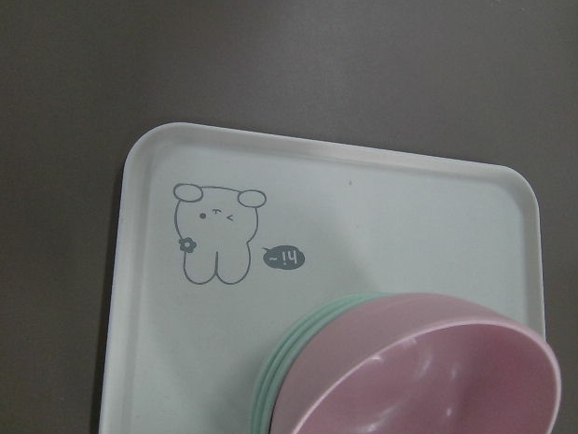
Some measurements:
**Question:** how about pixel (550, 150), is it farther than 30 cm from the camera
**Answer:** yes

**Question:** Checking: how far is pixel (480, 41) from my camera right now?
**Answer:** 36.2 cm or so.

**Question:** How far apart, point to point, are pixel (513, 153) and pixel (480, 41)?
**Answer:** About 9.8 cm apart.

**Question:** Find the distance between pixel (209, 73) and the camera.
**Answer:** I'd say 29.1 cm.

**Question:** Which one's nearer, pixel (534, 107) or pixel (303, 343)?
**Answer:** Pretty sure it's pixel (303, 343).

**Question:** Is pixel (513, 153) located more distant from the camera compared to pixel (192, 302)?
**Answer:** yes

